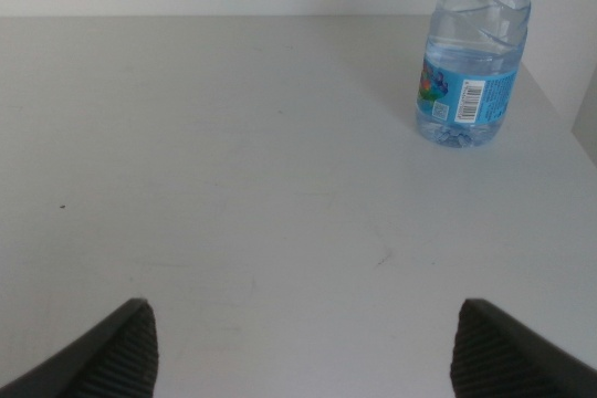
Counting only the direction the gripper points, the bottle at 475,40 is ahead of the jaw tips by 237 mm.
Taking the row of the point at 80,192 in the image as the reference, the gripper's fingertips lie below it.
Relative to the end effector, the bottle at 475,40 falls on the right.
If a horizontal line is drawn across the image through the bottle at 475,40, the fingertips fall below it.
